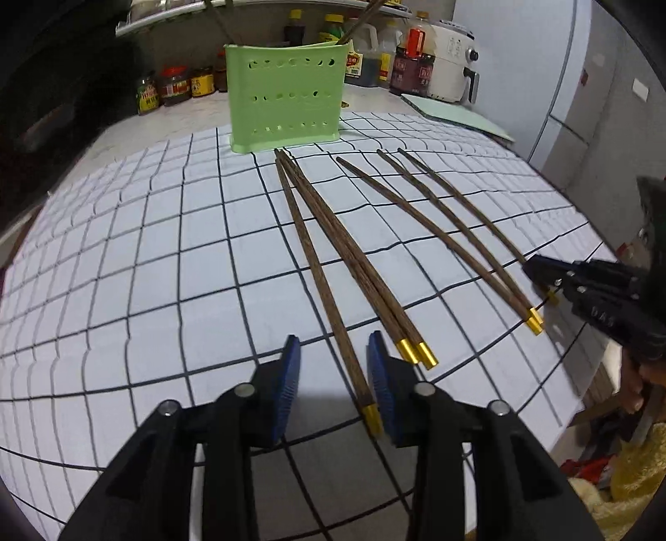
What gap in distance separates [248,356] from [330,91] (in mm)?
285

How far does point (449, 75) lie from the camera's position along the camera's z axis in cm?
54.2

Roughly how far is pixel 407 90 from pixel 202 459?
0.804 meters

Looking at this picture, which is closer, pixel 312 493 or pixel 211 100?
pixel 312 493

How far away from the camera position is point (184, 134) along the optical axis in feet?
1.034

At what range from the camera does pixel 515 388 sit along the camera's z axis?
120 mm

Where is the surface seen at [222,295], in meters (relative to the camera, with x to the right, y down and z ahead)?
(-0.066, 0.009, 0.143)

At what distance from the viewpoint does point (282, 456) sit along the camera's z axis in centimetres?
9.6

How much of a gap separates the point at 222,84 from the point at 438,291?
2.403ft

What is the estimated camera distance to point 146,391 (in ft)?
0.332

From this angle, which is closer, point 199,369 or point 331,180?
point 199,369

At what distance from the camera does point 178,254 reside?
16.0cm

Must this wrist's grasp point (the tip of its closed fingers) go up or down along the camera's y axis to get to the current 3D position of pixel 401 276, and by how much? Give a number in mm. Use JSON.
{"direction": "up", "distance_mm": 37}

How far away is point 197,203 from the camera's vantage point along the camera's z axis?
19.5 cm

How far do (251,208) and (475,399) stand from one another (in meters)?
0.208

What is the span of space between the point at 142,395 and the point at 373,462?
4.84 inches

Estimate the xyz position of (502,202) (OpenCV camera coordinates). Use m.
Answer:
(0.204, -0.094, 0.248)

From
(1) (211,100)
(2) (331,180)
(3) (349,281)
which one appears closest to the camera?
(3) (349,281)

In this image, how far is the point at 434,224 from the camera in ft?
0.646

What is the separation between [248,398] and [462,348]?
4.82 inches

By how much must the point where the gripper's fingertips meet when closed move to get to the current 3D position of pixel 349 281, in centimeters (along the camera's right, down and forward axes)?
(1.1, -3.4, 2.8)

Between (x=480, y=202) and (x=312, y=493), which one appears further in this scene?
(x=480, y=202)

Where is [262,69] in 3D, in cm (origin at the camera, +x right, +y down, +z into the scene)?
(-7.1, -21.5, 18.8)

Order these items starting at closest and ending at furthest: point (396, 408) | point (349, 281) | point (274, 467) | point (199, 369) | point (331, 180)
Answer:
1. point (396, 408)
2. point (274, 467)
3. point (199, 369)
4. point (349, 281)
5. point (331, 180)

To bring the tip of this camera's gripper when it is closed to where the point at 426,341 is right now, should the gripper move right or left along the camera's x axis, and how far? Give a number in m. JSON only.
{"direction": "right", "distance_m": 0.054}

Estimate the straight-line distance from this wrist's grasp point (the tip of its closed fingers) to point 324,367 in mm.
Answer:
12

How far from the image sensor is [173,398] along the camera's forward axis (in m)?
0.103
